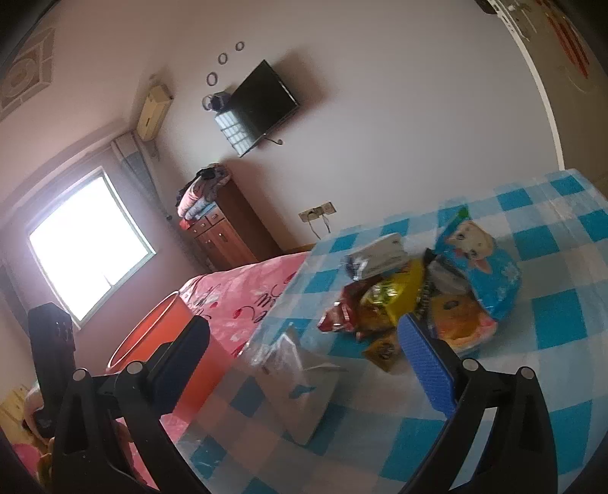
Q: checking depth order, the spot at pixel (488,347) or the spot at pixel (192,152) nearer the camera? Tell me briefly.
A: The spot at pixel (488,347) is the nearer one.
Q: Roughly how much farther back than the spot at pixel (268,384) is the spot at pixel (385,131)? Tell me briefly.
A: Something like 36.7 in.
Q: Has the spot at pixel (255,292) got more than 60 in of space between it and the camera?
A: No.
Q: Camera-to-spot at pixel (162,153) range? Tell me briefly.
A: Roughly 95.9 in.
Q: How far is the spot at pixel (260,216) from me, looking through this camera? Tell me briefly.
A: Looks like 88.3 in.
